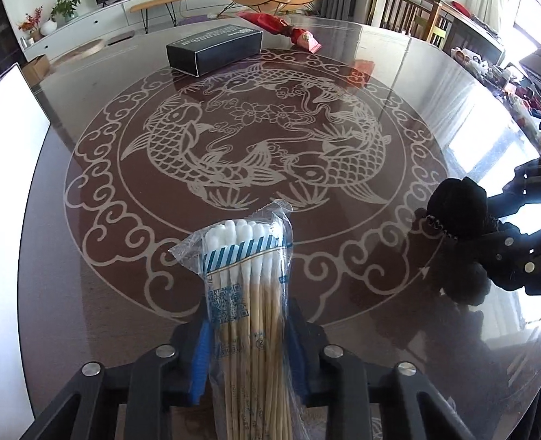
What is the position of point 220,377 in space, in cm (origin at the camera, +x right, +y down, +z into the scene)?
(-2.0, 6.8, 9.1)

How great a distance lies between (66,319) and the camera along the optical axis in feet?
0.372

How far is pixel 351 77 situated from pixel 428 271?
248 mm

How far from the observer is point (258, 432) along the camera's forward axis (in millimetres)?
80

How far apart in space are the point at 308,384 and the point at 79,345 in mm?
139

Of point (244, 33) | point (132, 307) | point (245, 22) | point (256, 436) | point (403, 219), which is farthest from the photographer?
point (245, 22)

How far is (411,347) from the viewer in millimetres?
125

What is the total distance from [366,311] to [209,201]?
0.122m

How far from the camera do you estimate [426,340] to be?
0.127 meters

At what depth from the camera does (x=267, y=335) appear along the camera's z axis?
3.88 inches

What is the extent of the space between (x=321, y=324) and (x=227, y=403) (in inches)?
2.67

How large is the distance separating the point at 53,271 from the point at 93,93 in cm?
24.5

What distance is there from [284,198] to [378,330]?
105 mm

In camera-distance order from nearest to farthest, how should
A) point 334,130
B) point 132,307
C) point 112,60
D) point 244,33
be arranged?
point 132,307 → point 334,130 → point 244,33 → point 112,60

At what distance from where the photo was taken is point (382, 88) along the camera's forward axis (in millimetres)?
270

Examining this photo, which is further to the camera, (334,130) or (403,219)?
(334,130)

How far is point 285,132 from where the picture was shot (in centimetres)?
20.2

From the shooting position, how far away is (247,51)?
26.5 cm

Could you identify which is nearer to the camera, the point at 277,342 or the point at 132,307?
the point at 277,342

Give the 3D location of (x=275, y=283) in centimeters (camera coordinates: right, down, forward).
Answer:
(0.2, 2.8, 10.8)

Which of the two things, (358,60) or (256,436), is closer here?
(256,436)

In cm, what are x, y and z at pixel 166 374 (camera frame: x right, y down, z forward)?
(-3.2, 4.9, 6.3)

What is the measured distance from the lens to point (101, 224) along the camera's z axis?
0.489 ft
